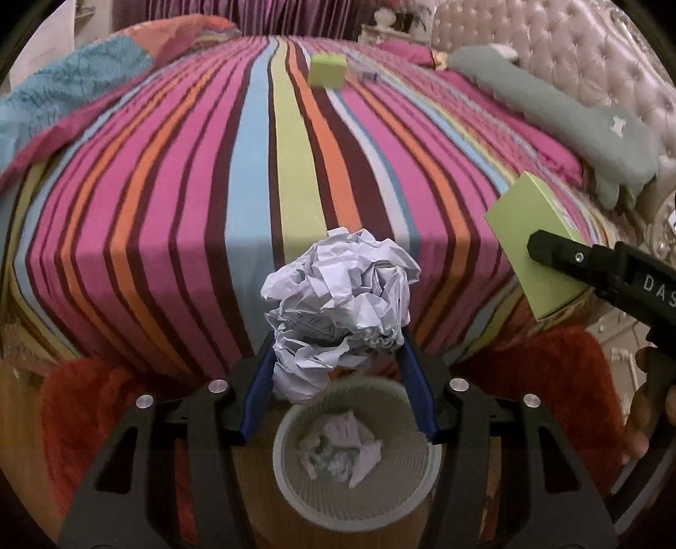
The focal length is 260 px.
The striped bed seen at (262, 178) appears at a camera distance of 18.5 cm.
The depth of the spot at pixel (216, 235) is 15.7 cm.
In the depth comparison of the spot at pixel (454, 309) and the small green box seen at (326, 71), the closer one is the spot at pixel (454, 309).
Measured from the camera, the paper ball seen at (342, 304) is 8.3 cm away.
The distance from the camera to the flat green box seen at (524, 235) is 12.8 cm.
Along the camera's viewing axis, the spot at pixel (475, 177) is 24.6 cm out.
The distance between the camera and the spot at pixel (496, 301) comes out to 27.2 cm.
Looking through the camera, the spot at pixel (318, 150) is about 21.1 cm away.
